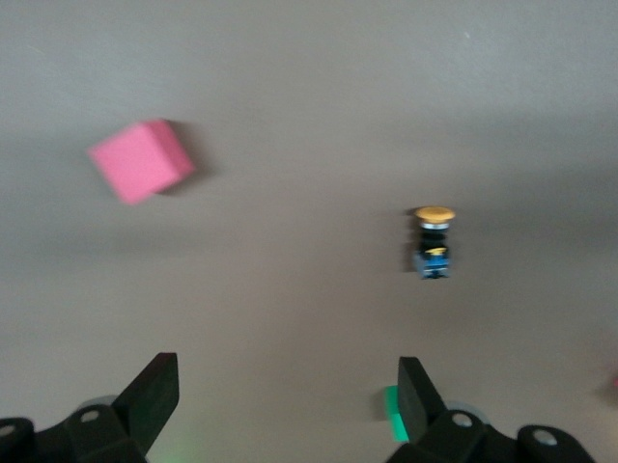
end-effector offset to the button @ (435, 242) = right: 5.9in; up: 1.2in; forward: 10.4in
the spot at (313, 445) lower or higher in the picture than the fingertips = lower
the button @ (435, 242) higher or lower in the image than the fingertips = higher
